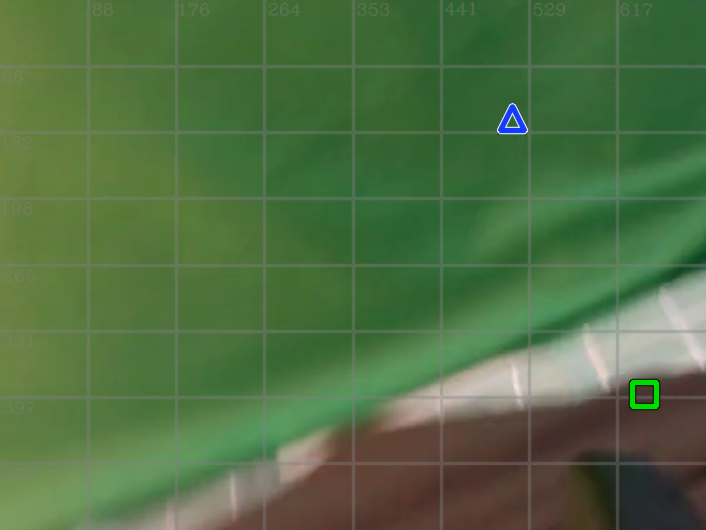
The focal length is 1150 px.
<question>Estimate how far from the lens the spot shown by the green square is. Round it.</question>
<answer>59 cm</answer>
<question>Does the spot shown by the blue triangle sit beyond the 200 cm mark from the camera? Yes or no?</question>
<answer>No</answer>
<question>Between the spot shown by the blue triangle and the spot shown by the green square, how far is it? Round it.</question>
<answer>18 cm</answer>
